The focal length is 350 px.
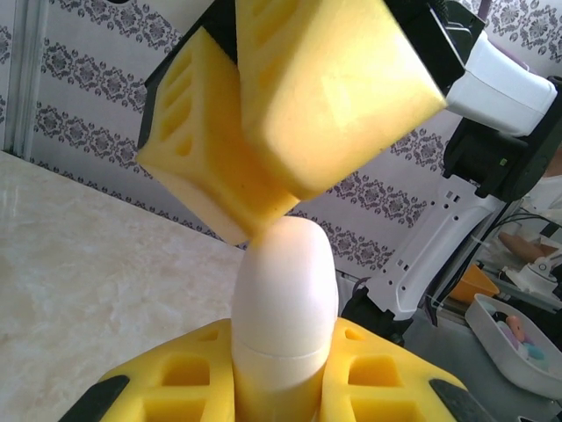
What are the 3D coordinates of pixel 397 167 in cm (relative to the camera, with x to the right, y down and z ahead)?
(25.9, -9.8, 72.9)

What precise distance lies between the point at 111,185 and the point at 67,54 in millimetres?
283

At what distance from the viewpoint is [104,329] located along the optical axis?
442mm

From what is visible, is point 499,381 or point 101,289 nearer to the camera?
point 101,289

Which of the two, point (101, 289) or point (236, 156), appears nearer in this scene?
point (236, 156)

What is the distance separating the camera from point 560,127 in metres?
0.343

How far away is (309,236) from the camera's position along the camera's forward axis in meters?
0.074

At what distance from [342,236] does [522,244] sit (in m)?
0.940

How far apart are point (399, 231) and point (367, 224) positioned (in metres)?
0.074

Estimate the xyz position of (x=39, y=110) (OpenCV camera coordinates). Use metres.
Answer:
(-0.517, -0.227, 0.748)

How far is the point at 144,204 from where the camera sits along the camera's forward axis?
812 mm

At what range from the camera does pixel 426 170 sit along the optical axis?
72.7 centimetres

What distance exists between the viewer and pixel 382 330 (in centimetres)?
44.8

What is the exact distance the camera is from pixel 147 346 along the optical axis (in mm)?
445

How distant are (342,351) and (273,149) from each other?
46 millimetres

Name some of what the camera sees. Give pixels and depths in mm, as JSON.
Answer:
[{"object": "case", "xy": [286, 281], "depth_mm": 65}]

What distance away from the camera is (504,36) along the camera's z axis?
619 millimetres

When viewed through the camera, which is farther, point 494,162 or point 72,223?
point 72,223
